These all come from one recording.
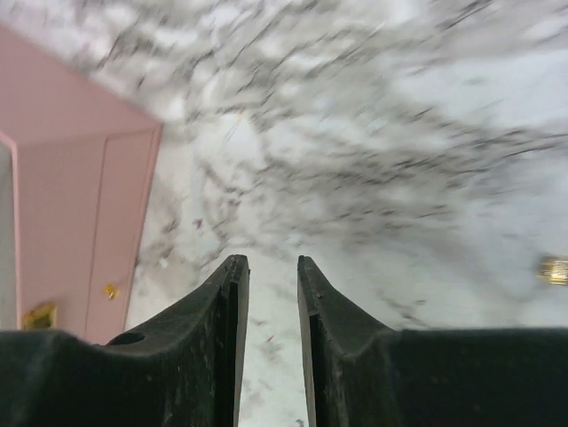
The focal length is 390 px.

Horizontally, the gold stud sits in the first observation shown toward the right.
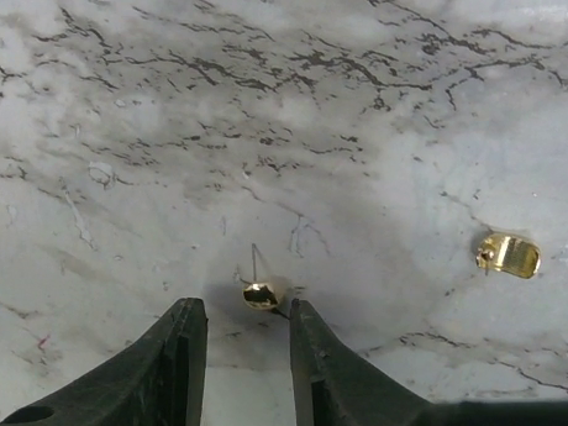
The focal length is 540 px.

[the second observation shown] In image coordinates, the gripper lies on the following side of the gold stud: left.
